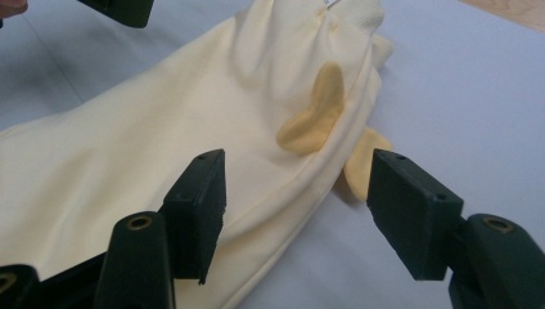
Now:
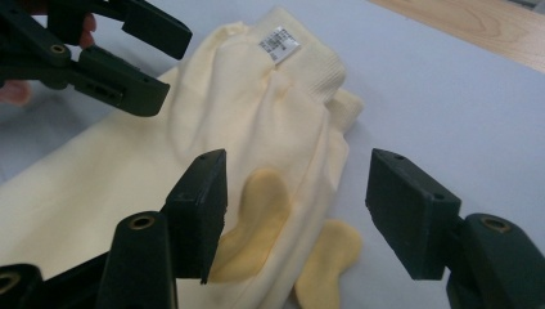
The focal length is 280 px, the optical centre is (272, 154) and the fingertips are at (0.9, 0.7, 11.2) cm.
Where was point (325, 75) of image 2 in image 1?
[369, 14]
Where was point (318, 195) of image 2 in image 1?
[361, 102]
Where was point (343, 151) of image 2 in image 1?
[378, 82]
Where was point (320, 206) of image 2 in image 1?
[363, 113]
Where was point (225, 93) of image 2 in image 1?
[287, 25]
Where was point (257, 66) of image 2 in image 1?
[313, 6]
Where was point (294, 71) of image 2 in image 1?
[344, 11]
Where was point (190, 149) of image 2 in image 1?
[255, 71]
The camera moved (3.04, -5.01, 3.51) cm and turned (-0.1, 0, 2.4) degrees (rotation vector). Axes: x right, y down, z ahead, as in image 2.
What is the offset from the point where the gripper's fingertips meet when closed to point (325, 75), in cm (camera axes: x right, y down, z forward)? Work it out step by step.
In image 1: (369, 14)
Lens distortion: small
Without the rotation = (369, 14) rotated by (0.1, 0, -2.4) degrees = (363, 9)
Shift in y = 9 − 75 = -66 px
Pixels from centre = 9 − 154 = -145 px
Depth = (focal length × move down − pixels from centre × move ahead) / shift = (280 × (-5.01) − (-145) × 3.51) / (-66) = (-1402.8 − (-508.95)) / (-66) = -893.85 / (-66) = 13.5 cm
Right of the camera = (x − centre x) × depth / focal length = (325 − 272) × 13.5 / 280 = 2.6 cm
Down from the camera = (y − centre y) × depth / focal length = (75 − 154) × 13.5 / 280 = -3.8 cm
Offset = (right, down, depth) − fingertips = (2.6, -3.8, 13.5) − (0.9, 0.7, 11.2) = (1.7, -4.5, 2.3) cm
Would closing now pinch that exact spot? no
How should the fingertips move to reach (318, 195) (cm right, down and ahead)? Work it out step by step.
In image 1: (361, 102)
Lens distortion: small
Without the rotation = (361, 102) rotated by (0.1, 0, -2.4) degrees = (359, 98)
Shift in y = 98 − 195 = -97 px
Pixels from centre = 98 − 154 = -56 px
Depth = (focal length × move down − pixels from centre × move ahead) / shift = (280 × (-5.01) − (-56) × 3.51) / (-97) = (-1402.8 − (-196.56)) / (-97) = -1206.24 / (-97) = 12.4 cm
Right of the camera = (x − centre x) × depth / focal length = (318 − 272) × 12.4 / 280 = 2.0 cm
Down from the camera = (y − centre y) × depth / focal length = (195 − 154) × 12.4 / 280 = 1.8 cm
Offset = (right, down, depth) − fingertips = (2.0, 1.8, 12.4) − (0.9, 0.7, 11.2) = (1.1, 1.1, 1.2) cm
Would closing now pinch that exact spot? maybe
